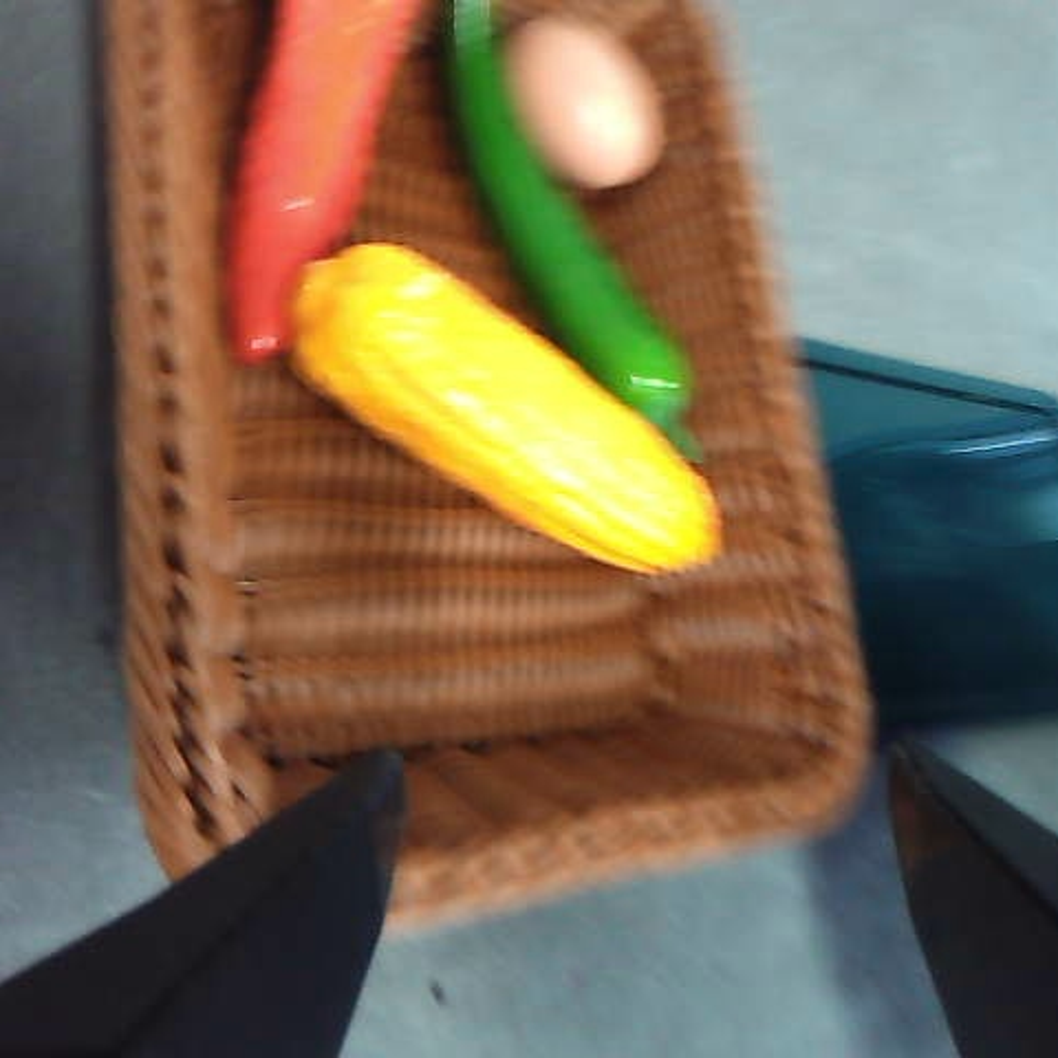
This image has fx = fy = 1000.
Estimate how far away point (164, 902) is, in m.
0.09
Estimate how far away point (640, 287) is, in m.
0.35
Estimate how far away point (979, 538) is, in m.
0.47
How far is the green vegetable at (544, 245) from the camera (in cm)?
34.9
